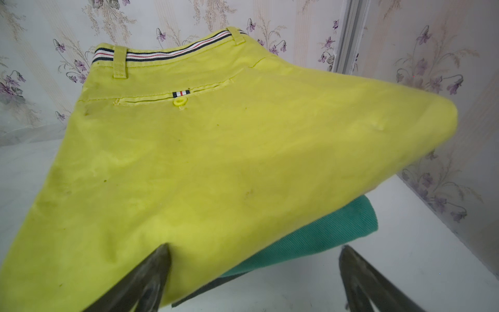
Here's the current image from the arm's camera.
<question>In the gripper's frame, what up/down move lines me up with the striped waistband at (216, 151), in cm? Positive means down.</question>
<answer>-3</answer>
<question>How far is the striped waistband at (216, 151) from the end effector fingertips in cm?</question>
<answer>8</answer>
